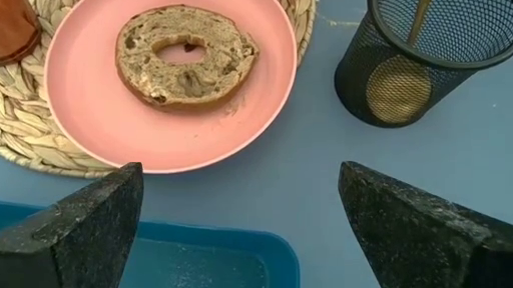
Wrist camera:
Check this for me: is the bagel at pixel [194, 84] wider than 66 millimetres? Answer in JSON. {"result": true}
I need the image direction: is the bagel up or down from the pink plate at pixel [119, 129] in this shot? Answer in JSON. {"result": "up"}
